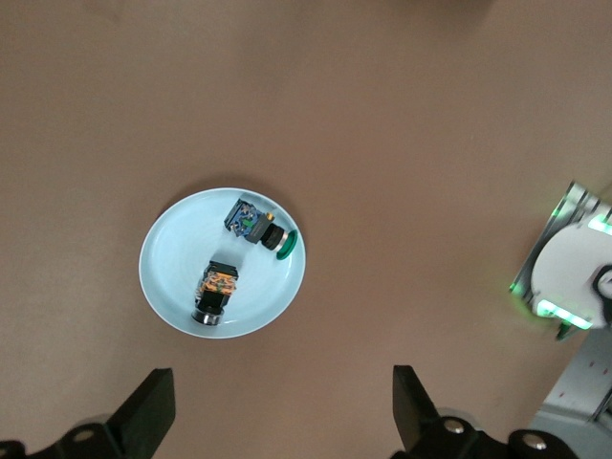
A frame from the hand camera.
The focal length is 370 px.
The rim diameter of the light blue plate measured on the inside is 178 mm.
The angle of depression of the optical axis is 65 deg.
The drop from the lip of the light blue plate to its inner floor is 16 mm.
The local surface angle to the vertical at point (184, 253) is 87 deg.
